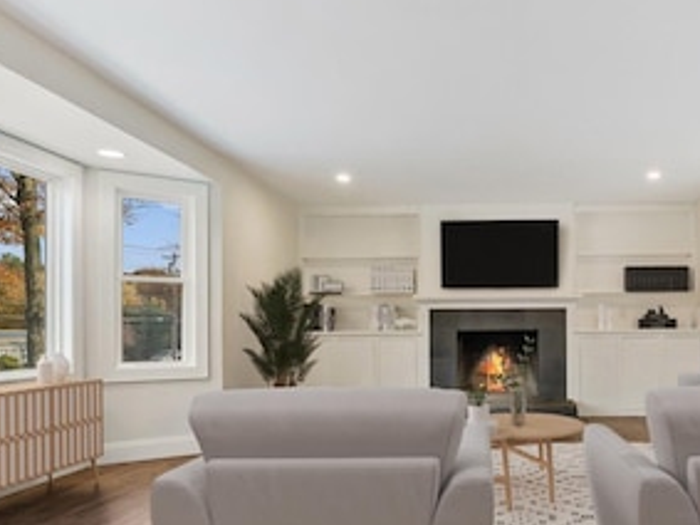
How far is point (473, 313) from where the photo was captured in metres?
6.90

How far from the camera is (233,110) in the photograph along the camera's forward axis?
4485 mm

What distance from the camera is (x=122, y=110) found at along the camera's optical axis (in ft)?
14.2

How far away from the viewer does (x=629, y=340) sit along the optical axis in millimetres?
6377

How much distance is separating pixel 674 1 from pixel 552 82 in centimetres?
102

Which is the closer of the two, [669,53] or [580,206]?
[669,53]

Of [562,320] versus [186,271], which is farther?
[562,320]

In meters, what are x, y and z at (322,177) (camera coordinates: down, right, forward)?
(-0.77, -0.17, 6.15)

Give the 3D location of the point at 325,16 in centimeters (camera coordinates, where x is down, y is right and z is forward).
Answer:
(-111, -7, 309)

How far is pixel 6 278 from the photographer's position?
4723 millimetres

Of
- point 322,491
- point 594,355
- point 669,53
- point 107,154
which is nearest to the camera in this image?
point 322,491

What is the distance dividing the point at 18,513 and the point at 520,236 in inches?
199

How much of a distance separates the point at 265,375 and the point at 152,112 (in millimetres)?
2420

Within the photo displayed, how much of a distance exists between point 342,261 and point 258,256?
130 centimetres

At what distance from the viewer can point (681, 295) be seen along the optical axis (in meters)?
6.24

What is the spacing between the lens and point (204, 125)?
16.0 ft

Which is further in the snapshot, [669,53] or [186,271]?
[186,271]

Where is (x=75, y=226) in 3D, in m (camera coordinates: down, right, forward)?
(-0.22, -1.93, 5.20)

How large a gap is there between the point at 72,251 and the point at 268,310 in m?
1.57

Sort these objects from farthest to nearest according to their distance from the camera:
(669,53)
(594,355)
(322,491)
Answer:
1. (594,355)
2. (669,53)
3. (322,491)

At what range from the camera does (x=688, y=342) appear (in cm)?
619

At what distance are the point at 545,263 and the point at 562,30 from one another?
4003 millimetres

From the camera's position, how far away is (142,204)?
5.52 metres
